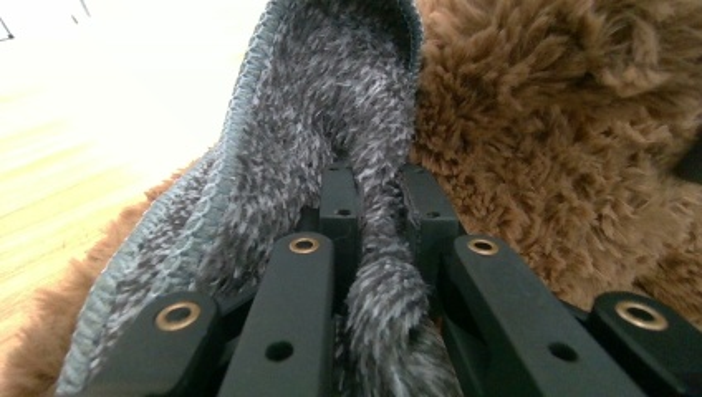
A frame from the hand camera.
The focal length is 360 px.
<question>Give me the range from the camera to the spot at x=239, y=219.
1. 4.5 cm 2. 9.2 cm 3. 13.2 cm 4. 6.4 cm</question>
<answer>2</answer>
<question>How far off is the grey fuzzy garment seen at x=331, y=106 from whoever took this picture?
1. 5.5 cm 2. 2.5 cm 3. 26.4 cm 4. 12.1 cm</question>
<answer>4</answer>
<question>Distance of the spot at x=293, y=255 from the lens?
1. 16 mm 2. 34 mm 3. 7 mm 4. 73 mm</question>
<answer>4</answer>
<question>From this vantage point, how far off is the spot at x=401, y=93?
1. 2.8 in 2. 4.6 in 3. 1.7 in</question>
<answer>2</answer>
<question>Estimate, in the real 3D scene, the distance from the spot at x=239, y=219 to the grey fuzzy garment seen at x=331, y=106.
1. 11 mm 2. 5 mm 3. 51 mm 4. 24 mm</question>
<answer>3</answer>
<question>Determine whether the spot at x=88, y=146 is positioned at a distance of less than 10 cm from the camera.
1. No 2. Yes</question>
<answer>1</answer>
